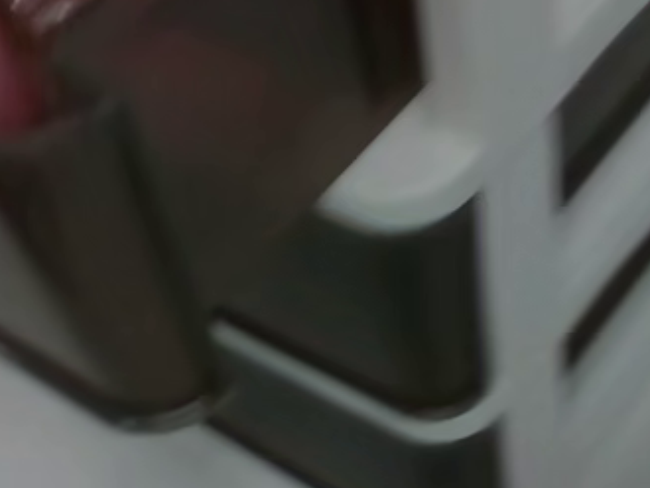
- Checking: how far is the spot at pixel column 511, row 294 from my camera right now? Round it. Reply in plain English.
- In this image, the depth of the spot at pixel column 511, row 294 is roughly 12 inches.
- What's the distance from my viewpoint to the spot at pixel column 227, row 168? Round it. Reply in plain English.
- The range from the camera to the spot at pixel column 227, row 168 is 9 inches.
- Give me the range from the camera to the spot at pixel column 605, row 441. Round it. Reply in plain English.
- The estimated depth of the spot at pixel column 605, row 441 from the camera is 17 inches.
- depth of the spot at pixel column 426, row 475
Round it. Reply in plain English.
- The spot at pixel column 426, row 475 lies at roughly 14 inches from the camera.
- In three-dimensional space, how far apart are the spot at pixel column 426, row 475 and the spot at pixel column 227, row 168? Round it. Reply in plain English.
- The spot at pixel column 227, row 168 lies at a distance from the spot at pixel column 426, row 475 of about 6 inches.
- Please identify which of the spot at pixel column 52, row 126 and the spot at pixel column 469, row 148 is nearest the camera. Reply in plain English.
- Between the spot at pixel column 469, row 148 and the spot at pixel column 52, row 126, the nearer to the camera turns out to be the spot at pixel column 52, row 126.
